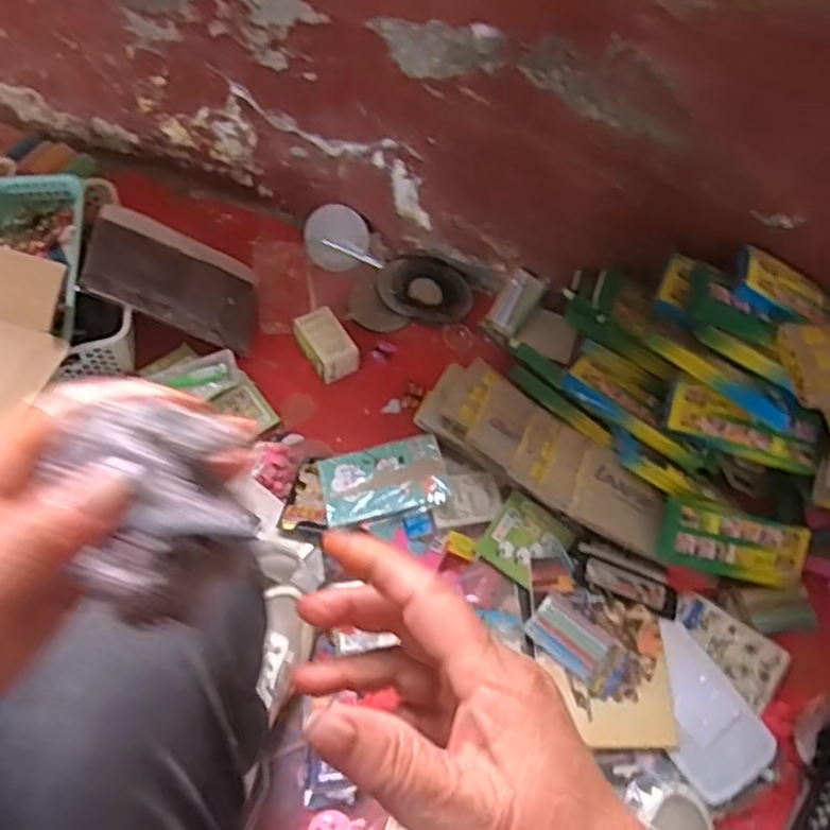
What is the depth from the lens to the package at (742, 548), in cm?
83.5
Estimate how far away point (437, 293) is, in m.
1.028
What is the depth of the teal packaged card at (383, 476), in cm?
84.8
